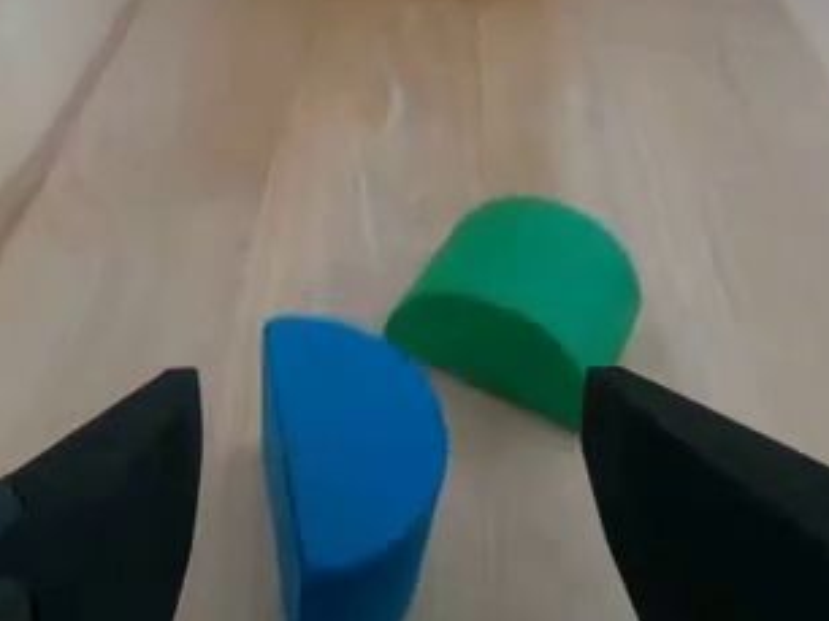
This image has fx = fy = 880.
Euclidean the green block at x=513, y=315–the blue block at x=350, y=405: 0.04 metres
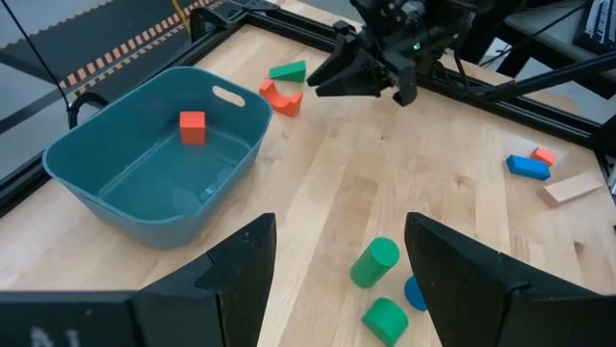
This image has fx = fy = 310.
Euclidean the green cylinder at x=379, y=256–the teal bin at x=152, y=183: 0.26 metres
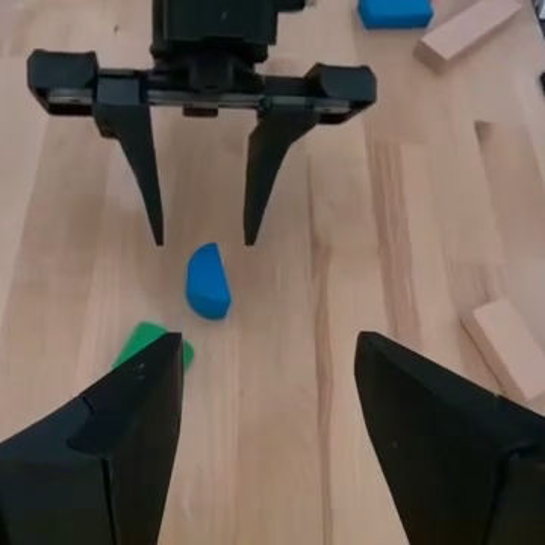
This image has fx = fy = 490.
Euclidean the plain tan block at x=515, y=358–the blue block at x=206, y=285: 0.19 metres
